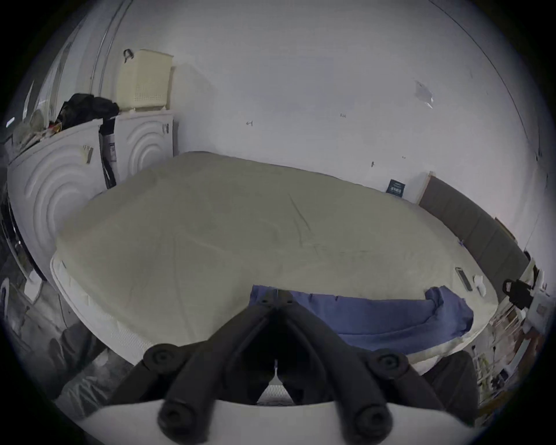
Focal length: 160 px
Which is more close to camera, the spot at [195, 303] or the spot at [229, 152]?

spot at [195, 303]

Is the spot at [248, 138] at a shallower depth than the spot at [334, 220]? Answer yes or no.

no

Which lies at a shorter distance from the camera: the spot at [176, 293] or the spot at [178, 257]?

spot at [176, 293]

The spot at [310, 236] is how far from the camera, in centimetres?

45.4

